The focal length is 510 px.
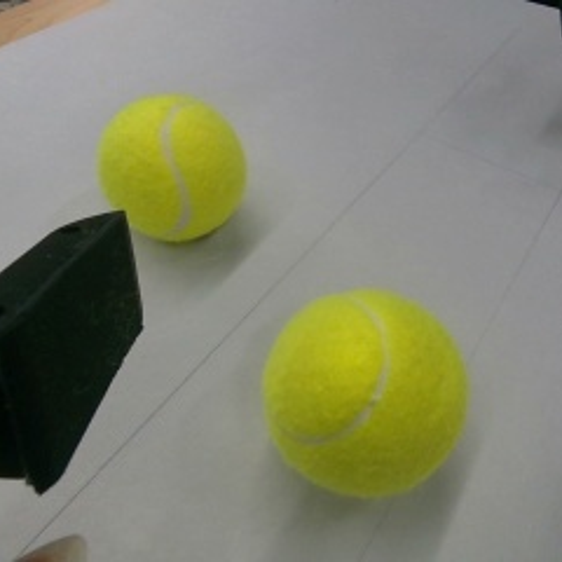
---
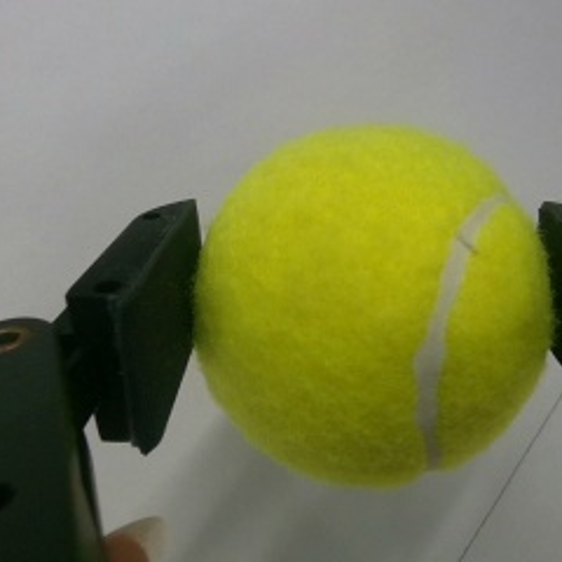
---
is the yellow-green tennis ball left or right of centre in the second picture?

Right

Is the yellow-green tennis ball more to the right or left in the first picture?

Left

